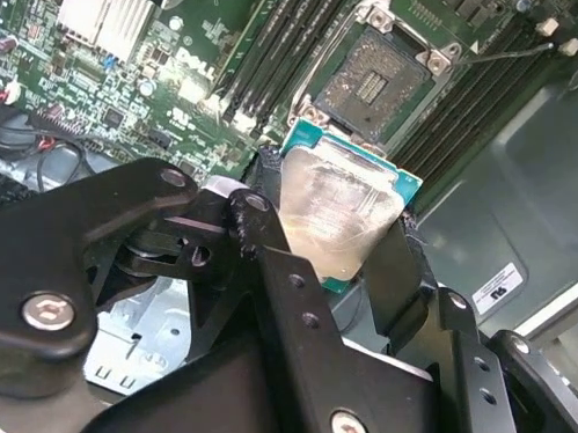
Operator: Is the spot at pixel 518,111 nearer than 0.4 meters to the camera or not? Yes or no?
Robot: Yes
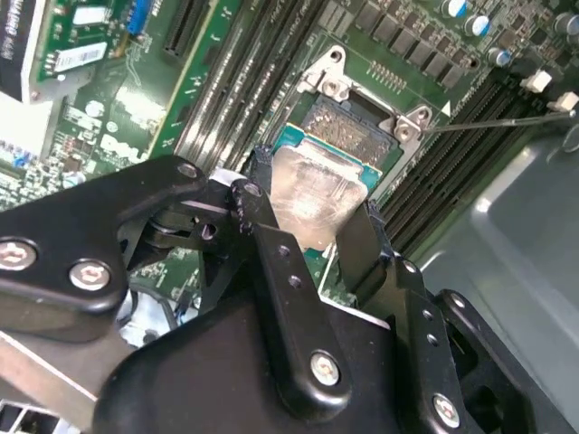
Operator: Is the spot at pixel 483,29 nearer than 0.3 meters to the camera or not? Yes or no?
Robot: Yes
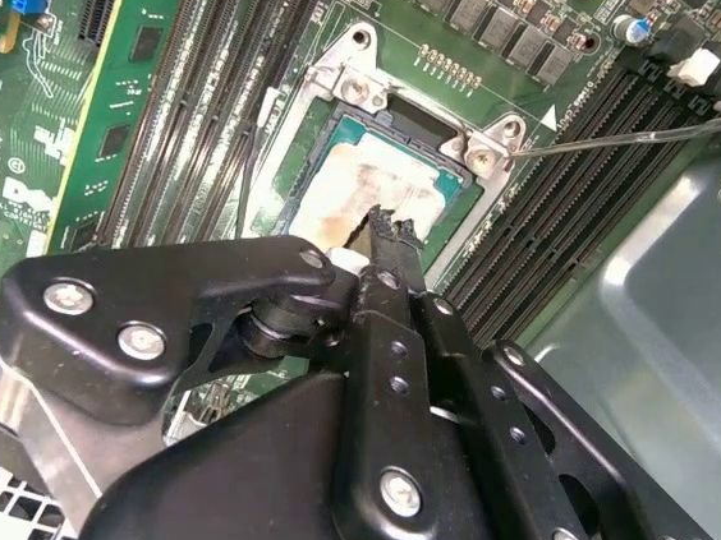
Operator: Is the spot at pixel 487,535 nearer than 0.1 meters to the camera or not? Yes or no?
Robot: Yes
